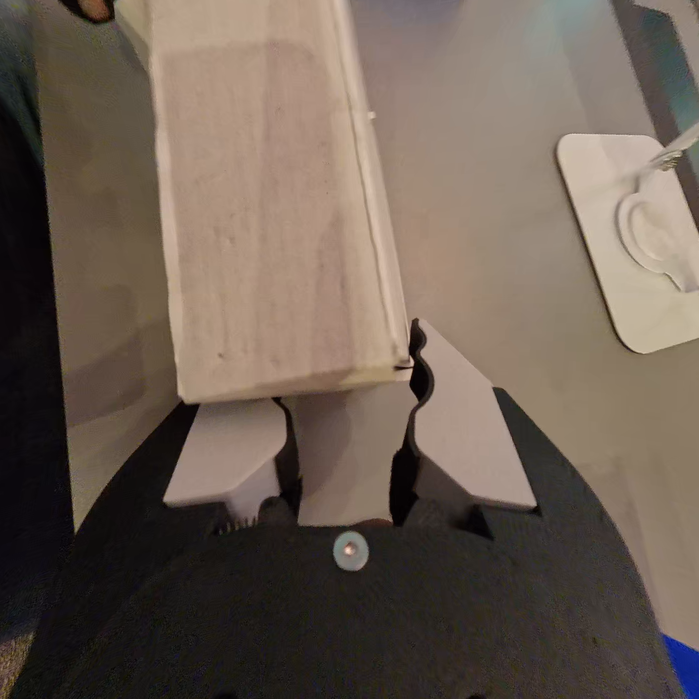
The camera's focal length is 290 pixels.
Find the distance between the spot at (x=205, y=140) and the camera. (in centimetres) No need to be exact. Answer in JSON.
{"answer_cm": 7}
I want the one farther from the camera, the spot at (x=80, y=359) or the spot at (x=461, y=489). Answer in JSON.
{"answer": "spot at (x=80, y=359)"}
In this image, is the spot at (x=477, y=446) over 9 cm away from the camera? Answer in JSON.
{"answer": false}
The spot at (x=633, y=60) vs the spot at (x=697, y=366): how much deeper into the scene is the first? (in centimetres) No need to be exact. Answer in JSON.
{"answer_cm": 6}
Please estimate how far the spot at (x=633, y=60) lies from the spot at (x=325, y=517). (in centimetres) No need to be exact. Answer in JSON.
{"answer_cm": 60}
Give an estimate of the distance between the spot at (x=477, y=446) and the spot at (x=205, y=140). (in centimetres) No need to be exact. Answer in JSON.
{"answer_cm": 10}
